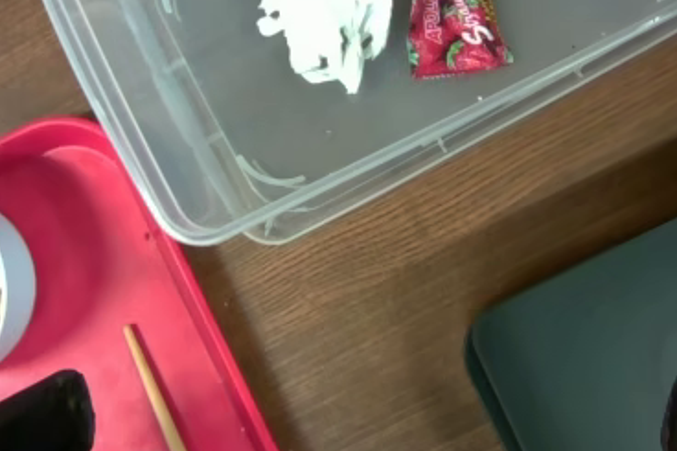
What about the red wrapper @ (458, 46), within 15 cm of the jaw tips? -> nope
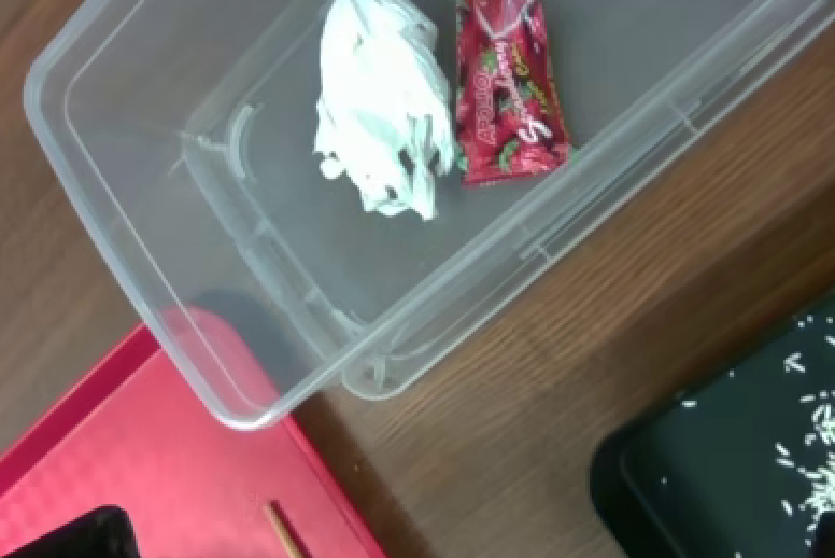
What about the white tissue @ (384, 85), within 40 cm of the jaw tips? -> yep
